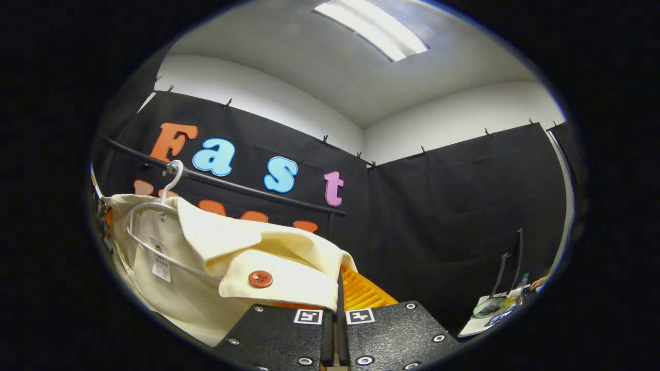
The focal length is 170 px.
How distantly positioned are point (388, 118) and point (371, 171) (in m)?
1.864

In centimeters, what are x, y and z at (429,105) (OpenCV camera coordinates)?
(170.3, -165.2, 212.0)

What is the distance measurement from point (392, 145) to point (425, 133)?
0.602 metres

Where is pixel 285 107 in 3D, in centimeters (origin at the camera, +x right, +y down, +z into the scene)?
(-68.9, -141.0, 214.2)

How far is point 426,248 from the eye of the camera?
0.975 m

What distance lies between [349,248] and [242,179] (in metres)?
0.913

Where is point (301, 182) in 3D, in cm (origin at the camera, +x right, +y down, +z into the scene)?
(-19.3, -5.4, 106.3)

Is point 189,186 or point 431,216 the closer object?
point 189,186

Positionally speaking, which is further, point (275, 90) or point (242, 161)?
point (275, 90)

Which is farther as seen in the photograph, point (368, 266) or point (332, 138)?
point (332, 138)

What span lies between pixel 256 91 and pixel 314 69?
3.295ft

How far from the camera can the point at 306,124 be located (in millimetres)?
2372

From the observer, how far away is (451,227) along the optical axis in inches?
35.53

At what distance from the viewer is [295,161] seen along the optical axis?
1087mm

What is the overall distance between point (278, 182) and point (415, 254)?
43.61 inches

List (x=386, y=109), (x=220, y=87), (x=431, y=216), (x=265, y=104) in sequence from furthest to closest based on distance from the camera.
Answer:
(x=386, y=109) → (x=265, y=104) → (x=220, y=87) → (x=431, y=216)

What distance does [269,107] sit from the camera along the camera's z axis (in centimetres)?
196.3

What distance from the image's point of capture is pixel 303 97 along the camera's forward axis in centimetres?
236.9

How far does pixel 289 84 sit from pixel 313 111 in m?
0.729

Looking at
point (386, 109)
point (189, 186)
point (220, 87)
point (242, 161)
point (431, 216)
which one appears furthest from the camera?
point (386, 109)

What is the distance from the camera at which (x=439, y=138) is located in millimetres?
1806

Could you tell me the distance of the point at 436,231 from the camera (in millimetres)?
972

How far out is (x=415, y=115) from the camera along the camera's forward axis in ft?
7.495
